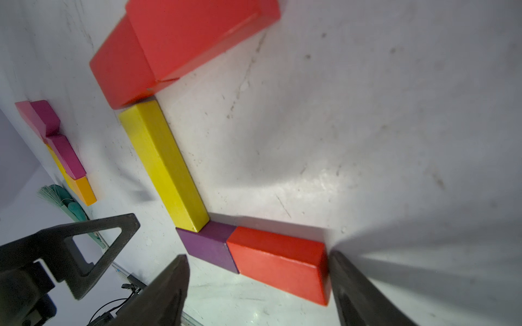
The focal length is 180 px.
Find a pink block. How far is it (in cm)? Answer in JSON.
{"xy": [58, 143], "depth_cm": 25.8}
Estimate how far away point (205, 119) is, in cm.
10.2
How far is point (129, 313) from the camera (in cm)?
6.1
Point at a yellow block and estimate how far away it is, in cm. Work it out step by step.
Pixel: (144, 122)
Edges: (135, 105), (198, 231)
Size in the image = √((198 - 135)² + (231 - 105)²) = 141 px
Real size ≈ 8.9 cm
Depth = focal length × real size / size in the image = 180 × 8.9 / 141 = 11.4 cm
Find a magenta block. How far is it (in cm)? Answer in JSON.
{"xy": [205, 243], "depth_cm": 13.5}
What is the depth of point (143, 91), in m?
0.097
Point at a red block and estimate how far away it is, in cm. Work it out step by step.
Pixel: (283, 260)
Edges: (227, 239), (328, 276)
Size in the image = √((328 - 227)² + (276 - 239)²) = 108 px
Real size ≈ 6.2 cm
Depth = focal length × real size / size in the image = 180 × 6.2 / 108 = 10.3 cm
